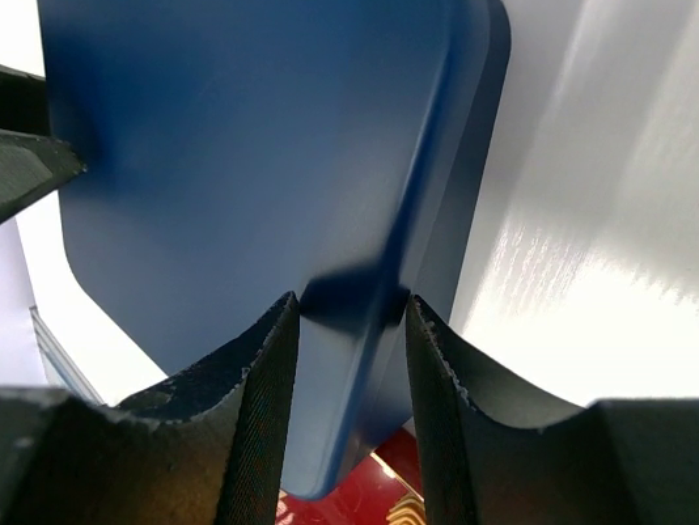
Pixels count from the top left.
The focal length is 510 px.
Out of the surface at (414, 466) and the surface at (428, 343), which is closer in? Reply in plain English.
It's the surface at (428, 343).
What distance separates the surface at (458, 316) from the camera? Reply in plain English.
That's 7.9in.
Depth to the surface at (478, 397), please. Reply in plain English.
Depth: 3.0in.
